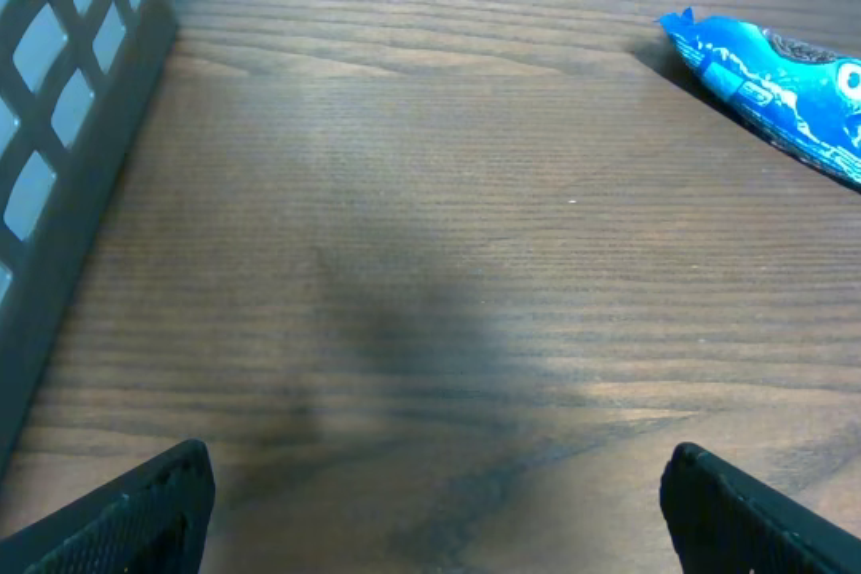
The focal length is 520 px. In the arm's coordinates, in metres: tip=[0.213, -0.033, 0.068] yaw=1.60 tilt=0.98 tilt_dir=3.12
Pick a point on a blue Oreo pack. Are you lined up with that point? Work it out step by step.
Blue Oreo pack: pixel (833, 109)
Where the gripper would land if lowered vertically: (410, 517)
Error right in the picture ≈ 0.188 m
Error up in the picture ≈ 0.172 m
Picture right, in the arm's axes = (cos(yaw), sin(yaw)) = (cos(1.60), sin(1.60)) = (-0.029, 1.000)
Picture up, in the arm's axes = (-sin(yaw), cos(yaw)) = (-1.000, -0.029)
Move = error right × picture right + error up × picture up = 0.188 × (-0.029, 1.000) + 0.172 × (-1.000, -0.029) = (-0.177, 0.183) m
New position = tip + move = (0.213, -0.033) + (-0.177, 0.183) = (0.036, 0.150) m
Distance to move = √((-0.177)² + 0.183²) = 0.255 m
Lined up (within 0.02 m)? 0.255 ≥ 0.02, so no
